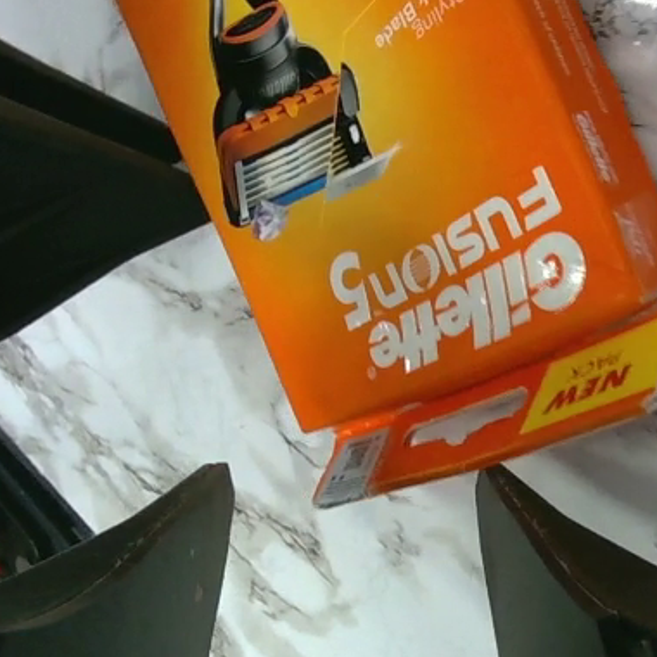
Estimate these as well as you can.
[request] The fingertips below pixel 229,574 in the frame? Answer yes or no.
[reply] No
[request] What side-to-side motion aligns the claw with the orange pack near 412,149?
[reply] Right: 0.013 m
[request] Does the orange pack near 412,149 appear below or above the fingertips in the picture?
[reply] Above
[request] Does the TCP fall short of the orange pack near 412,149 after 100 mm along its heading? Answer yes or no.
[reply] No
